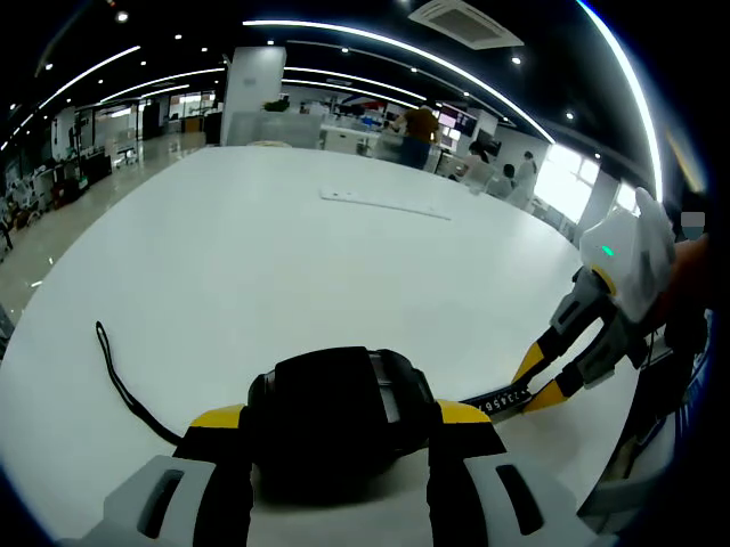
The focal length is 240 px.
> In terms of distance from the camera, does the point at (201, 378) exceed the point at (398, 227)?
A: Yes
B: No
B: No
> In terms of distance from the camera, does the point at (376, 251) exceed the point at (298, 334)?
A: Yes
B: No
A: Yes
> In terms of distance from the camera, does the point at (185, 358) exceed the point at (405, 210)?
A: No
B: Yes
A: No
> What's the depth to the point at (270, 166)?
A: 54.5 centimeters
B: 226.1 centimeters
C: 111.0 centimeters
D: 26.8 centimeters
A: 54.5 centimeters
